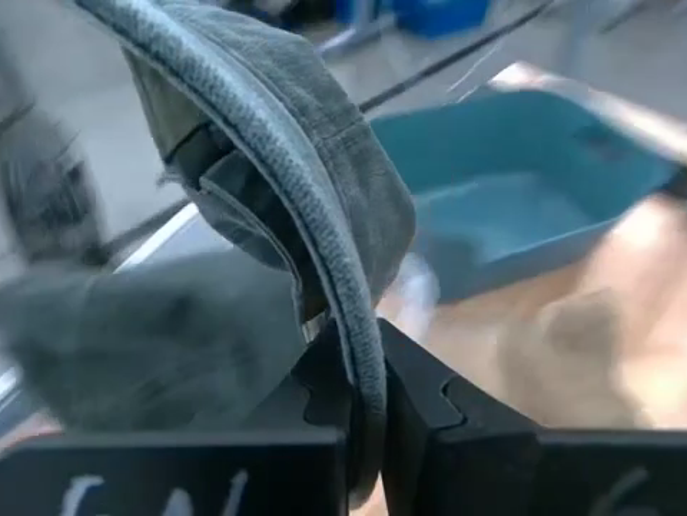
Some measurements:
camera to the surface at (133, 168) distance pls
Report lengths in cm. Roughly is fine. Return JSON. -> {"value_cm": 196}
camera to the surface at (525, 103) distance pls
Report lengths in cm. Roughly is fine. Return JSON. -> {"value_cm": 53}
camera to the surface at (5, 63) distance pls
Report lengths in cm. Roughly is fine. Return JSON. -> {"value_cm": 217}
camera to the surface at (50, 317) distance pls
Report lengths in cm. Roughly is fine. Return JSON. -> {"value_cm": 20}
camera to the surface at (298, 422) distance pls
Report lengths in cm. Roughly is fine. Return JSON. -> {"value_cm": 6}
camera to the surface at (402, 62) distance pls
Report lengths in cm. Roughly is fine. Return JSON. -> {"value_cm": 274}
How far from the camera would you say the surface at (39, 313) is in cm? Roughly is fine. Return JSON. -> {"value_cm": 20}
